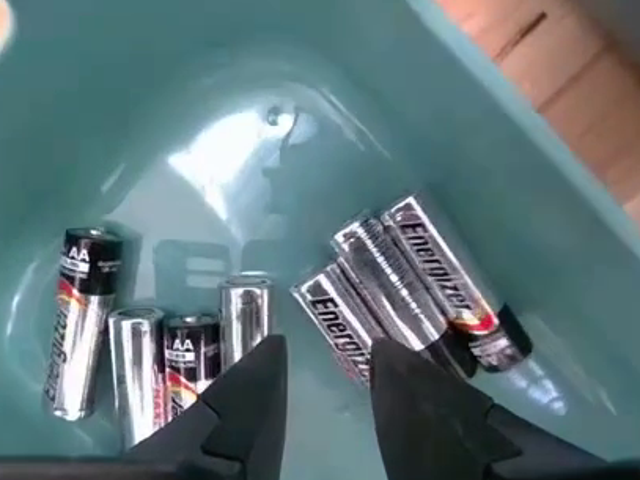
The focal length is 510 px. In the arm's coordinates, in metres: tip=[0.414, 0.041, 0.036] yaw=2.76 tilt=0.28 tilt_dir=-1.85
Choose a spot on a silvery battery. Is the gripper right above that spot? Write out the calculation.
Silvery battery: at (246, 309)
Spot straight below the gripper: (328, 350)
Gap right in the picture ~ -0.020 m
Gap up in the picture ~ 0.010 m
Picture right, in the arm's axes = (cos(yaw), sin(yaw)) = (cos(2.76), sin(2.76)) = (-0.928, 0.372)
Picture up, in the arm's axes = (-sin(yaw), cos(yaw)) = (-0.372, -0.928)
Move = gap right * picture right + gap up * picture up = -0.020 * (-0.928, 0.372) + 0.010 * (-0.372, -0.928) = (0.015, -0.017) m
Target = tip + move = (0.414, 0.041) + (0.015, -0.017) = (0.429, 0.024) m
Length of the move = sqrt(0.015**2 + (-0.017)**2) = 0.023 m
Lined up (within 0.02 m)? 0.023 >= 0.02, so no
